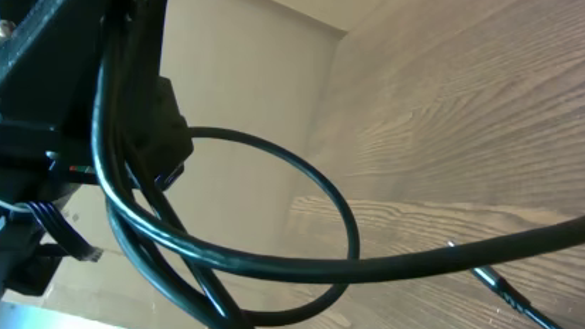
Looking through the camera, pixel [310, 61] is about 108.2cm away.
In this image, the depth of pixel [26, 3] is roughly 13.5cm.
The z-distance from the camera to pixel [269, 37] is 106.4cm.
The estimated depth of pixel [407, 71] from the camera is 67.0cm.
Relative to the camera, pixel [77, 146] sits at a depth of 14.0cm.
